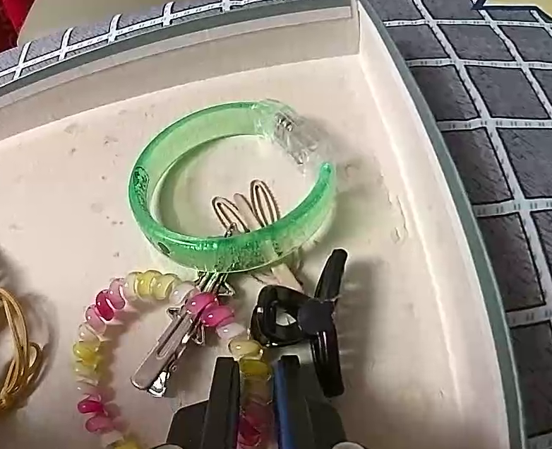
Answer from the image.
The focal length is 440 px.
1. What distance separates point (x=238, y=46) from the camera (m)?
0.193 m
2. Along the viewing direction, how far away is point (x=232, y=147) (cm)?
17.9 cm
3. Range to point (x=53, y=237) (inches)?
6.6 in
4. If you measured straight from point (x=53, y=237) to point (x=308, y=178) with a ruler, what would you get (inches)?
4.3 in
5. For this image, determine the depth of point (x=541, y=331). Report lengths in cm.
12.3 cm
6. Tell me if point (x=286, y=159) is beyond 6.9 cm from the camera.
yes
